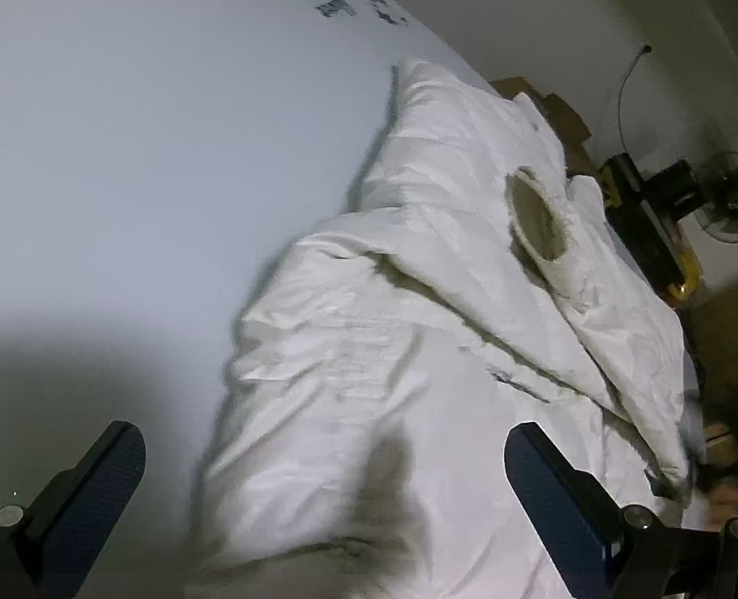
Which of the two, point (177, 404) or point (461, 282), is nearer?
point (177, 404)

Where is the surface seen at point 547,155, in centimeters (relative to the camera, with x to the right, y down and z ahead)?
(22.2, -17.5, 47.5)

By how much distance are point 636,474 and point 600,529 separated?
13.41 inches

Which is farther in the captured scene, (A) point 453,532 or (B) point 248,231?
(B) point 248,231

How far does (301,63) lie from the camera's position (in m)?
0.321

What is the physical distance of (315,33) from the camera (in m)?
0.361

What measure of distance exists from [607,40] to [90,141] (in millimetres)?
1948

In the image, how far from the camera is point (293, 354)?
0.172 metres

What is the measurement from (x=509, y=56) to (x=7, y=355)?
6.377 feet

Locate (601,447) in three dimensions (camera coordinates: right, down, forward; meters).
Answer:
(0.189, 0.117, 0.293)

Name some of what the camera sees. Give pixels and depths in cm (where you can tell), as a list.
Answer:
- crumpled white padded garment [404,362]: 19.4 cm
- small dark fan [732,198]

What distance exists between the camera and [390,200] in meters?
0.235

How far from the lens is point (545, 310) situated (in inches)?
11.53

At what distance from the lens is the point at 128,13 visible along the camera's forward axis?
0.229 metres

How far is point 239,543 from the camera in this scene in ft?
0.397

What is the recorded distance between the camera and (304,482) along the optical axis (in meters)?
0.141

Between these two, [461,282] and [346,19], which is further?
[346,19]

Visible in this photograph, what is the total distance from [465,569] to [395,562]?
41mm
